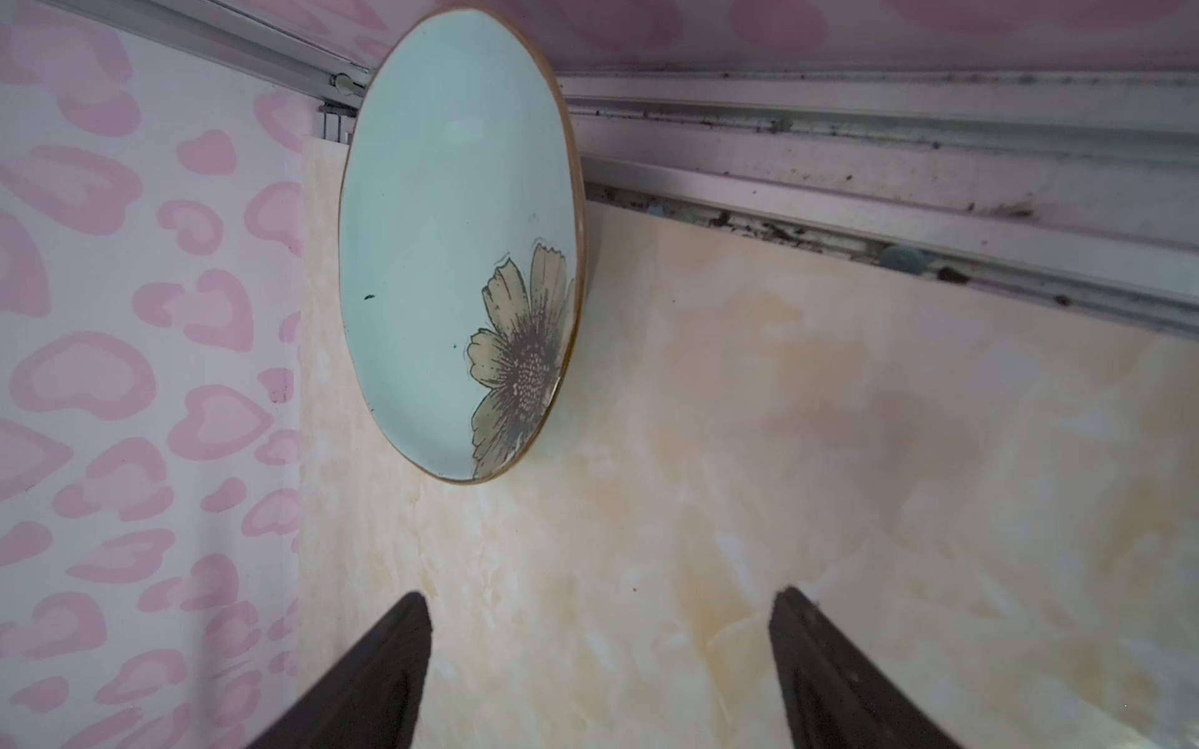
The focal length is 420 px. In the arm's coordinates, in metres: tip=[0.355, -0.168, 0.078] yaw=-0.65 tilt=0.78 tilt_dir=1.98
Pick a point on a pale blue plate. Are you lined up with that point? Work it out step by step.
Pale blue plate: pixel (464, 263)
Where the gripper would land if lowered straight down: (718, 514)
Offset right in the picture ≈ -0.134 m
Offset up in the picture ≈ 0.090 m
Picture right, in the arm's axes = (cos(yaw), sin(yaw)) = (cos(-0.65), sin(-0.65)) = (0.796, -0.605)
Picture up, in the arm's axes = (-sin(yaw), cos(yaw)) = (0.605, 0.796)
Move = offset right × picture right + offset up × picture up = -0.134 × (0.796, -0.605) + 0.090 × (0.605, 0.796) = (-0.052, 0.153) m
Goal = tip + move = (0.355, -0.168) + (-0.052, 0.153) = (0.303, -0.015) m
Length of the move = √((-0.052)² + 0.153²) = 0.162 m
Lined up (within 0.02 m)? 0.162 ≥ 0.02, so no
